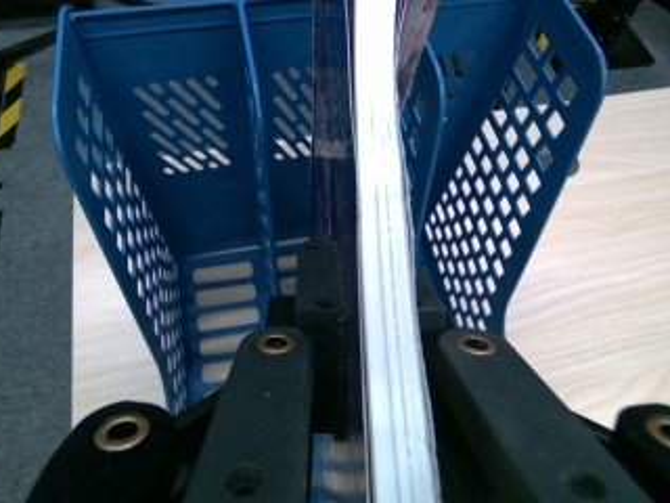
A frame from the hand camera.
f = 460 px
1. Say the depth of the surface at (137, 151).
Depth: 303 millimeters.
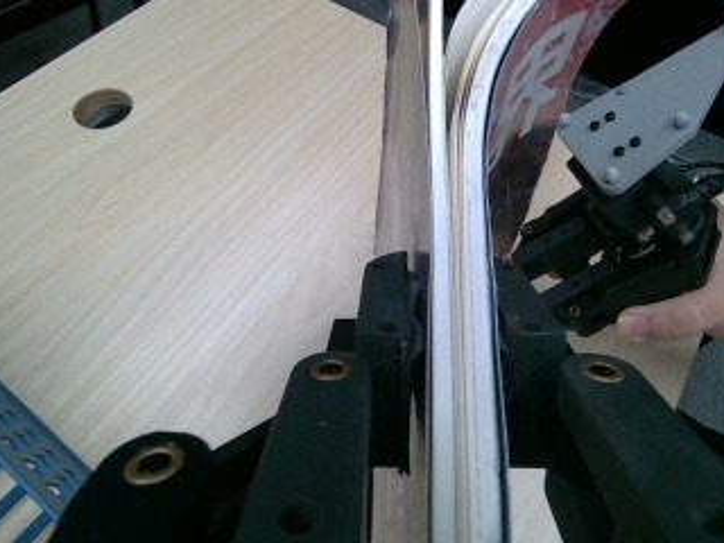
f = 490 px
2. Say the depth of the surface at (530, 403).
Depth: 74 millimeters.
